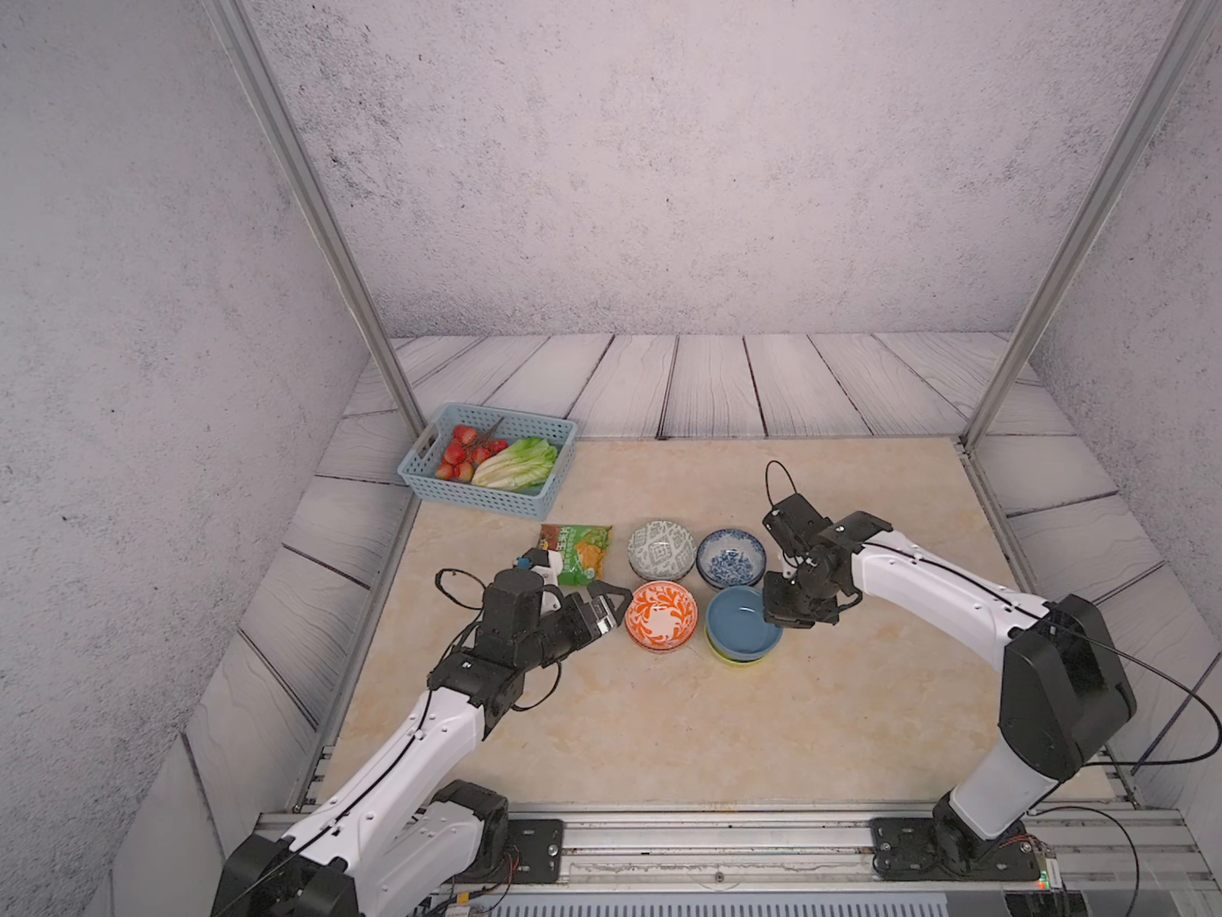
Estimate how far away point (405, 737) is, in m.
0.518
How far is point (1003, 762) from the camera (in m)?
0.548
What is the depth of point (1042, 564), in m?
1.066
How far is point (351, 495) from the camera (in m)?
1.000
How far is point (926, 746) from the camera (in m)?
0.838
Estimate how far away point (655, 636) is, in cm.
91.9
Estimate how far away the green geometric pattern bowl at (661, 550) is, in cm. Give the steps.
Actual size: about 11.5 cm
Endpoints: (631, 535), (691, 565)
Size in pixels = sqrt((691 - 631)^2 + (565 - 535)^2) = 67 px
Focal length: about 580 px
Depth = focal length * actual size / size in pixels = 580 * 11.5 / 67 = 99.6 cm
